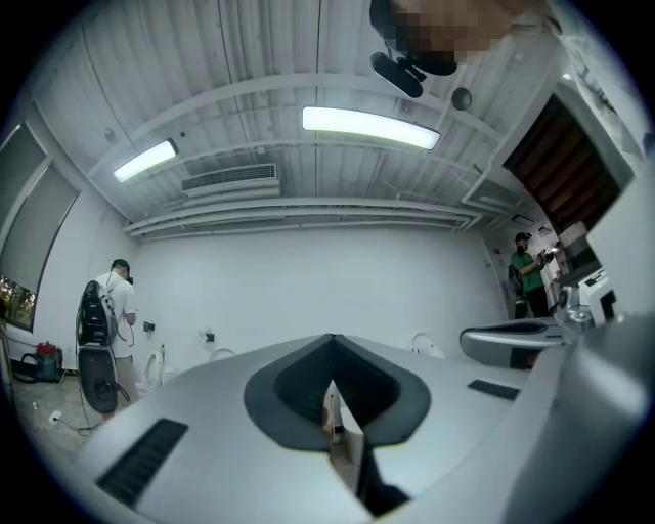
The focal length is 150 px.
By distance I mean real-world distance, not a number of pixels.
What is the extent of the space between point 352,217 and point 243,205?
146.9 cm

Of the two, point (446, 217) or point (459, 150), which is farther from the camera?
point (446, 217)

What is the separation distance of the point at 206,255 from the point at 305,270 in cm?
148.6

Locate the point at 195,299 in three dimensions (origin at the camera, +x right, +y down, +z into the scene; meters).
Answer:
(-1.740, 0.490, 1.599)

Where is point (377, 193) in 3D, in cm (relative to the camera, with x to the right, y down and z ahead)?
(69.0, -100.9, 214.7)

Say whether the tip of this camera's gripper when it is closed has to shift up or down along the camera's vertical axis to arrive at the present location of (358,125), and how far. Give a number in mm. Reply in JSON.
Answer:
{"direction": "up", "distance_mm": 1115}

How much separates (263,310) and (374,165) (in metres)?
2.188

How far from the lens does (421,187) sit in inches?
79.26

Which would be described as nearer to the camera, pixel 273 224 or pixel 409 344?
pixel 409 344

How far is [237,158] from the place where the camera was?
1429mm

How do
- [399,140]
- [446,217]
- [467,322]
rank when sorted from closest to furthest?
[399,140]
[467,322]
[446,217]

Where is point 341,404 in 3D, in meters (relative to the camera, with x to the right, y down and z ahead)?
(0.097, 1.321, 1.120)

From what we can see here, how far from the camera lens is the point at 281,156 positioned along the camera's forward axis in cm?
151.6

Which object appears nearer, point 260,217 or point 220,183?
point 220,183

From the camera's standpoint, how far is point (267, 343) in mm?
1494

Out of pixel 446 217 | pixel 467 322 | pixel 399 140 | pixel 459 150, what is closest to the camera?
pixel 399 140

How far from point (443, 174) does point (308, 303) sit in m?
2.547

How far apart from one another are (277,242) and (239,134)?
4.438 ft

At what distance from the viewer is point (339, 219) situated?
2166 millimetres

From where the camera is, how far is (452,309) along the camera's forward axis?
1.761m

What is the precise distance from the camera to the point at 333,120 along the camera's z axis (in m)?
0.923

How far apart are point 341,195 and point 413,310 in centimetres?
185.0

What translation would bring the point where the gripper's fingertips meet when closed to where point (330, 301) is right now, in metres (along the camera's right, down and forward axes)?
(-0.016, 0.406, 1.630)

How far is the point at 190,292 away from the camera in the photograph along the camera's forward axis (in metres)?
1.627

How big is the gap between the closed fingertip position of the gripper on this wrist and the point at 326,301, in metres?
1.679

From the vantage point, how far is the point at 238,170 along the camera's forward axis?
1.426 m

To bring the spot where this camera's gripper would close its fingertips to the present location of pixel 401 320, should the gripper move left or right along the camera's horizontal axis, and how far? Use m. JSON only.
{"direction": "right", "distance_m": 0.836}
